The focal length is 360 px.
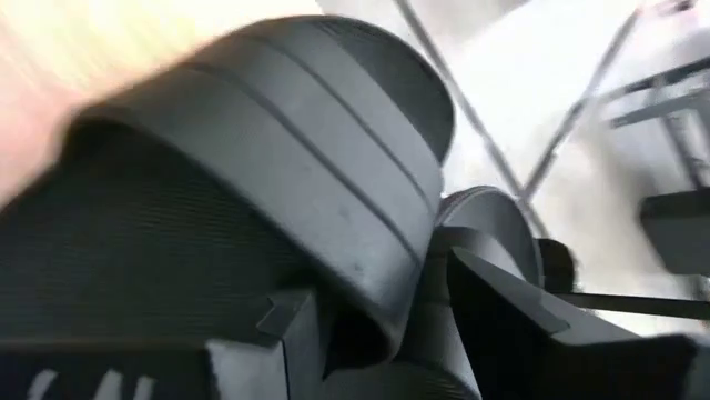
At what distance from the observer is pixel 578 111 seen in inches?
94.44

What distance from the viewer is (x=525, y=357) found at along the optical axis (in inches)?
2.57

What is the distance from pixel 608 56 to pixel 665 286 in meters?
1.846

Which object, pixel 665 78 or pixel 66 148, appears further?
pixel 665 78

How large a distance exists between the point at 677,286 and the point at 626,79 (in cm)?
170.2

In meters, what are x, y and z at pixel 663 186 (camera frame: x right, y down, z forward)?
(2.465, -0.117, 2.907)

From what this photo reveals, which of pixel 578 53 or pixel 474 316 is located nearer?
pixel 474 316

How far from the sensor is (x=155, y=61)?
131 mm

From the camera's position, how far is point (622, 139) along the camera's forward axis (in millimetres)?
2739

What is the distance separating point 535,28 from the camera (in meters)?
2.266

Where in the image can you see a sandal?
[277,167]

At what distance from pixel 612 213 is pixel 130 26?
2.914 meters

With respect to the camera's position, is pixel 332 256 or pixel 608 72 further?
pixel 608 72

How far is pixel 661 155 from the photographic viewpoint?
299.0 centimetres

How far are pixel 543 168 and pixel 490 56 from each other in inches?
26.90

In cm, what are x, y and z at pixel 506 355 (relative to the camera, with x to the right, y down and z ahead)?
(2.9, 3.1, 7.2)

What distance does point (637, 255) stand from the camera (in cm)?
253.6

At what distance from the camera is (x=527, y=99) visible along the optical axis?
2056 millimetres
